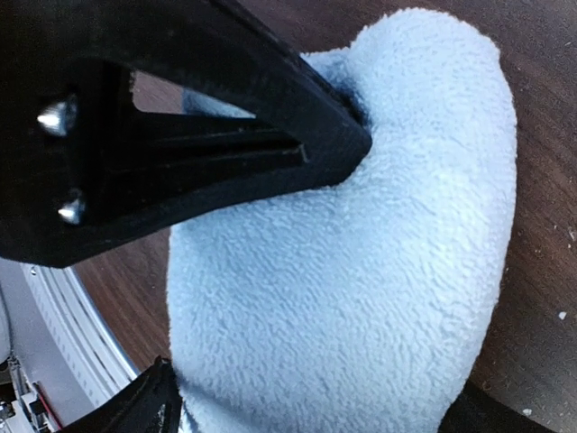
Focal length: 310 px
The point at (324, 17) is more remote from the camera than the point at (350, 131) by 4 cm.
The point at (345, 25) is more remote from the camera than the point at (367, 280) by 3 cm.
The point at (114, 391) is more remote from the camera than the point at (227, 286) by 12 cm.
